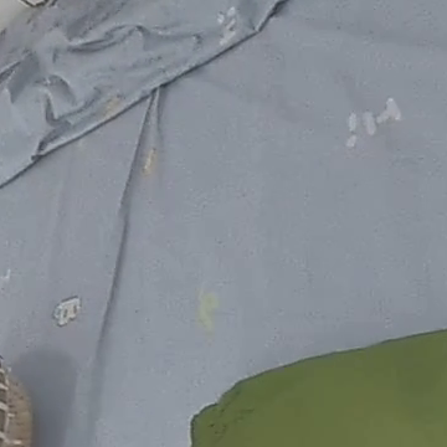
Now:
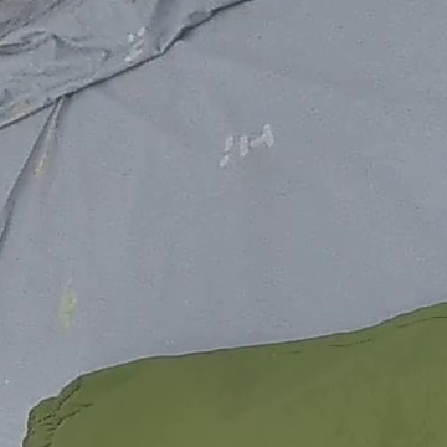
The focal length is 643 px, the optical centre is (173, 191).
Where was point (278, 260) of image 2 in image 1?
[430, 242]
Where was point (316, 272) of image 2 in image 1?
out of view
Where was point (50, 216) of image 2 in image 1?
[171, 215]
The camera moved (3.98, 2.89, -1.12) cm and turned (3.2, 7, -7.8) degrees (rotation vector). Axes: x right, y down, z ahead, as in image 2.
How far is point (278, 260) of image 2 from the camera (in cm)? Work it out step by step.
Match in image 1: (430, 242)
Lens distortion: too large to triangulate
Estimated depth ≈ 42.3 cm
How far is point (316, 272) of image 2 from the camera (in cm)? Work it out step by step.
Match in image 1: out of view, so can't triangulate
Estimated depth ≈ 39.5 cm
